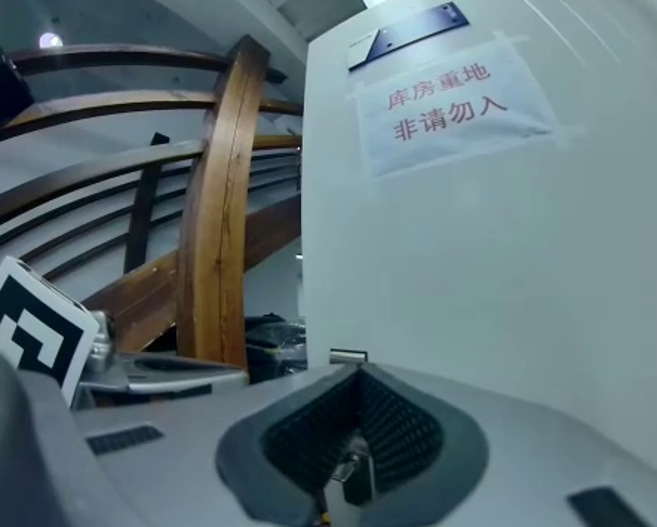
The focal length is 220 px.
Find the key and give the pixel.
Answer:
(352, 471)

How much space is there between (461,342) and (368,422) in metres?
0.215

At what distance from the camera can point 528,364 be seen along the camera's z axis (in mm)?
196

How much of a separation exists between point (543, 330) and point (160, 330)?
32.31 inches

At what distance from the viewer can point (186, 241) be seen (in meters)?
0.593

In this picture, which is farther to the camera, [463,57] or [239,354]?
[239,354]

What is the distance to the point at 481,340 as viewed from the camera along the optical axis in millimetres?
235

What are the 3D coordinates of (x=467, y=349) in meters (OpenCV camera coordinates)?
(0.173, 0.113, 0.243)

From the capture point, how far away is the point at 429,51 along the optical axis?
0.972 feet

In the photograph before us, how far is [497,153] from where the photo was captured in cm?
23.3

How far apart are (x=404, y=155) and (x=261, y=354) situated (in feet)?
3.184

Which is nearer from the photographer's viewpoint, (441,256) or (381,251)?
(441,256)

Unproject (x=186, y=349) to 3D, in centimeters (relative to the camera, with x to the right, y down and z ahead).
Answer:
(-38.1, 22.9, 54.4)

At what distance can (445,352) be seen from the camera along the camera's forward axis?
0.260m

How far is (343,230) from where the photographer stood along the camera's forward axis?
37.5 cm

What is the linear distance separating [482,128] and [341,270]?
31.2cm

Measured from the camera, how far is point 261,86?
0.751 m

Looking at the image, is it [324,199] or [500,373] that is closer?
[500,373]
